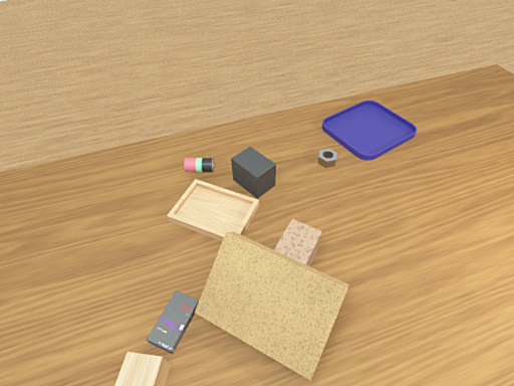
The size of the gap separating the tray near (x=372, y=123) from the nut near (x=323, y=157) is 1.5 inches.
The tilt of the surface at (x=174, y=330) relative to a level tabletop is 1°.
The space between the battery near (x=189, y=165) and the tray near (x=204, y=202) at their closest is 0.9 inches.
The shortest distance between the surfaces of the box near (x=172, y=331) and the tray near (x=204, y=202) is 3.8 inches.
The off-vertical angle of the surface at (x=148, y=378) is 90°.
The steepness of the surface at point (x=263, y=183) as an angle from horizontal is 90°.
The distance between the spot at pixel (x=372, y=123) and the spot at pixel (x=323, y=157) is 6.7 inches.
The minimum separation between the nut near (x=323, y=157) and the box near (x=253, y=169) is 3.9 inches.
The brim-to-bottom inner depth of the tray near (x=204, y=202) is 0.3 inches.
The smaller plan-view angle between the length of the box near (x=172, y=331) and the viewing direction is 24°.
